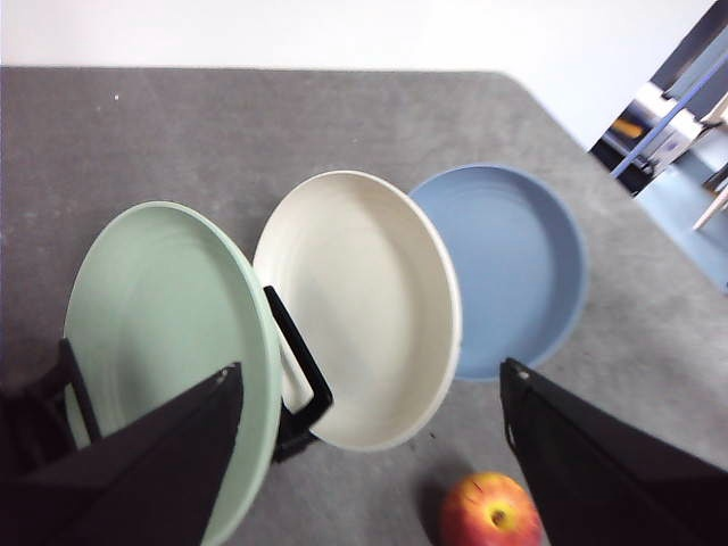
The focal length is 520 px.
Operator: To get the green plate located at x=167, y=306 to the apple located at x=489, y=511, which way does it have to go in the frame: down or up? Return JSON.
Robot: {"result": "down"}
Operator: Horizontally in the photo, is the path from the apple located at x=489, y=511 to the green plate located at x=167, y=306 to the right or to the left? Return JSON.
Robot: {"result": "left"}
